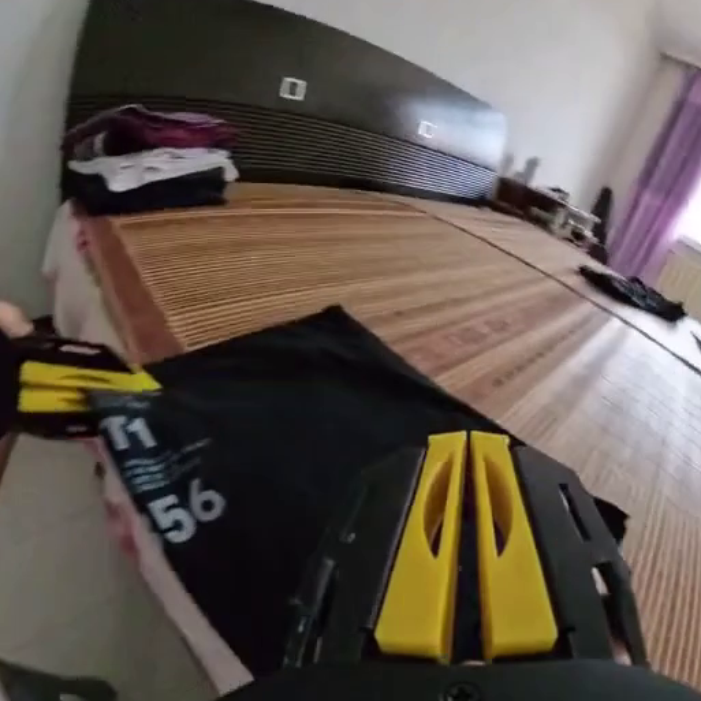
Based on this photo, what's the distance between the surface at x=149, y=336 and the surface at x=355, y=330? Answer in a sentence.
The distance is about 26.7 cm.
Estimate the distance from the camera to the surface at x=580, y=320. Answer in a sentence.
It's 83.4 cm away.
how much deeper in the frame is the surface at x=604, y=82 than the surface at x=358, y=51
Answer in a sentence.
The gap is 102.5 cm.
Which one's nearer, the surface at x=697, y=241 or the surface at x=279, y=196? Answer in a sentence.
The surface at x=279, y=196 is closer to the camera.
